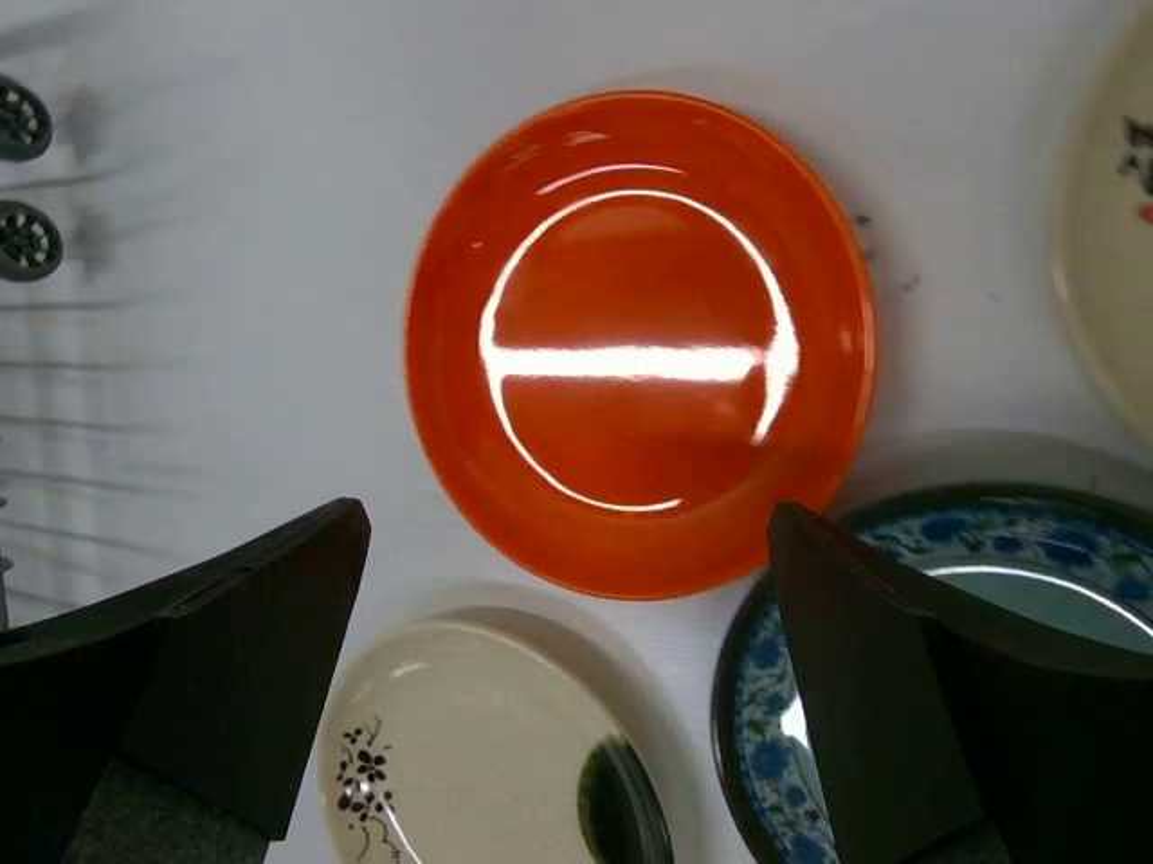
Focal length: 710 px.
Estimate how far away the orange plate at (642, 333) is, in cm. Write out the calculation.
Physical size ≈ 14.8 cm
Edges: (641, 92), (641, 598)
Size in pixels = 598 − 92 = 506 px
Distance from the camera = focal length × physical size / size in pixels = 710 × 14.8 / 506 = 20.8 cm
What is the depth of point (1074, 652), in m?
0.072
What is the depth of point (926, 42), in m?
0.182
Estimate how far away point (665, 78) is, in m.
0.212
